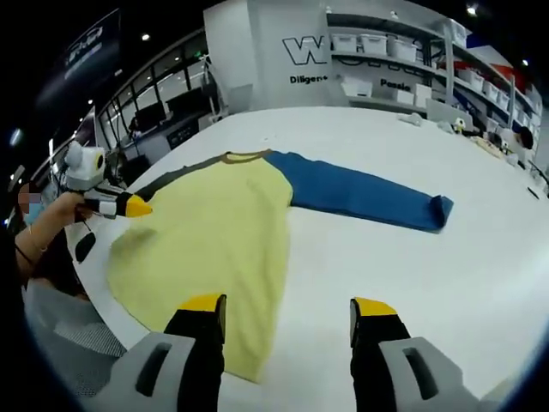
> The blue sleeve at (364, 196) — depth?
I'd say 10.5in.
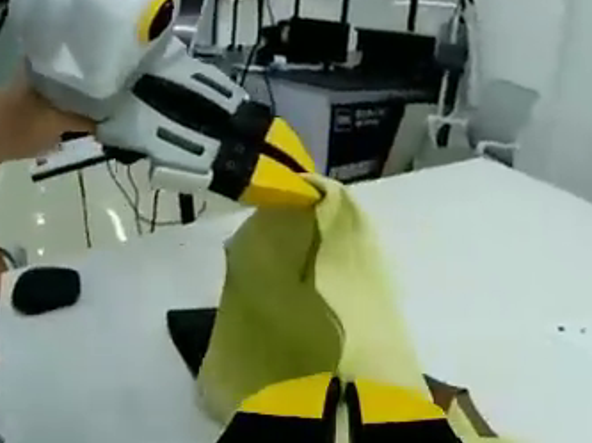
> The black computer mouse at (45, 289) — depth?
I'd say 14.7in.
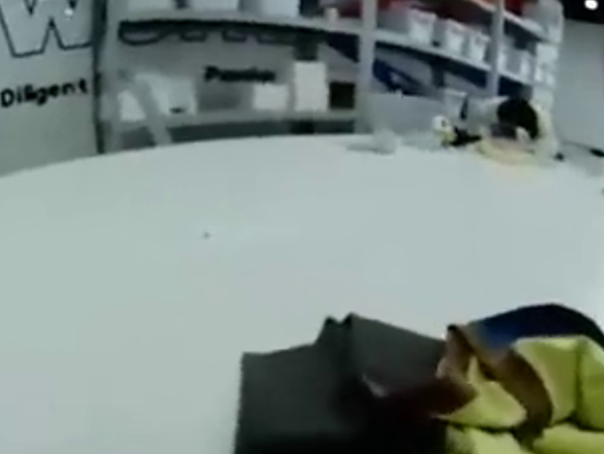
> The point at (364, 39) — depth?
I'd say 97.2in.
